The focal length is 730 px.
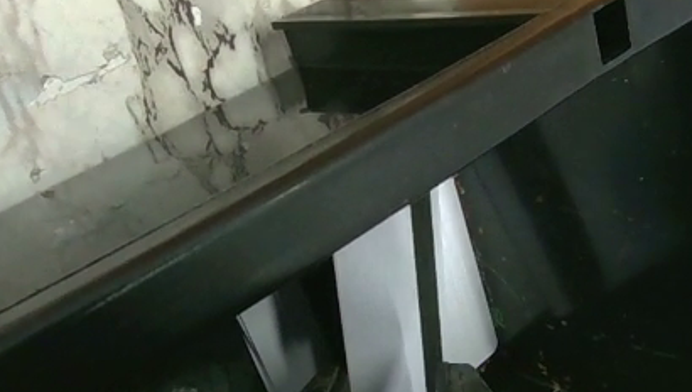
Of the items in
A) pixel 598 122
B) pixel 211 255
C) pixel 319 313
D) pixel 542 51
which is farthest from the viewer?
pixel 319 313

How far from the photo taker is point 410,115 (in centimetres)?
7.9

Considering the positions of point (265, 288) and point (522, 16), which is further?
point (522, 16)

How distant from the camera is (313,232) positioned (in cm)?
7.3

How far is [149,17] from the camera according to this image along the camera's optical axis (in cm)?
14.2

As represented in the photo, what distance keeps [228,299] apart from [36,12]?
0.084 metres

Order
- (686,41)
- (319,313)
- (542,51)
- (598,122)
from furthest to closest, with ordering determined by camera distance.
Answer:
1. (319,313)
2. (598,122)
3. (686,41)
4. (542,51)

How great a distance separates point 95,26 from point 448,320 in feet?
0.342

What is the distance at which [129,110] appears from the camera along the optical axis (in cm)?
14.2

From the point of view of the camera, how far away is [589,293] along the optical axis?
16.1 cm

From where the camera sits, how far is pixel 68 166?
0.137 meters

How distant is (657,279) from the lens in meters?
0.143

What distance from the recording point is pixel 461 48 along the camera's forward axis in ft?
0.355

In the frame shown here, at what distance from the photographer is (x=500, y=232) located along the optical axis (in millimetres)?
177

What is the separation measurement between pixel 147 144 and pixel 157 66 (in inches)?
0.57

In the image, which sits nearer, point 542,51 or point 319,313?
point 542,51

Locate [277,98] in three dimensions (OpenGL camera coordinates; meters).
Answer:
(-0.012, 0.018, -0.143)

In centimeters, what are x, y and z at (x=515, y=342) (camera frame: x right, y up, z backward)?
(4.7, -4.0, -19.4)

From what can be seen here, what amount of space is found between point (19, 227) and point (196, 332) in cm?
6.3

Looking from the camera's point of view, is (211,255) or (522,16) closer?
(211,255)

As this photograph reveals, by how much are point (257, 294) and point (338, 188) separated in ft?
0.043

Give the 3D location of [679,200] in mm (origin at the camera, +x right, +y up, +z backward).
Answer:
(61, -1, -129)

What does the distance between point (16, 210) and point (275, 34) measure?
61 mm
